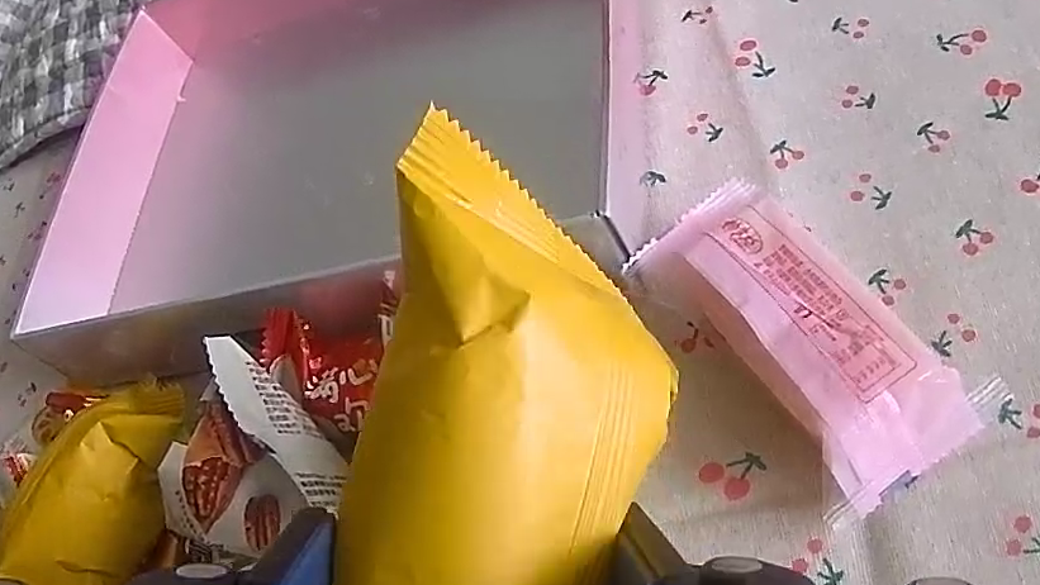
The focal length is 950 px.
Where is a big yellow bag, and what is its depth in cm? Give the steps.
Pixel: (520, 412)
Edges: (355, 459), (614, 536)
Size in pixels = √((614 - 355)² + (536 - 459)²) = 270 px
Actual size ≈ 3.7 cm
Distance from the camera = focal length × actual size / size in pixels = 950 × 3.7 / 270 = 13.0 cm
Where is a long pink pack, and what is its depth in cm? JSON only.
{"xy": [886, 407], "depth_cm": 20.4}
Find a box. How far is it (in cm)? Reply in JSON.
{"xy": [231, 184], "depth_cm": 40.2}
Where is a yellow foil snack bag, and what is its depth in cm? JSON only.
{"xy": [82, 521], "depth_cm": 27.9}
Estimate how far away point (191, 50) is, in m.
0.46
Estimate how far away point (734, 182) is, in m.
0.26
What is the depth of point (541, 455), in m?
0.12
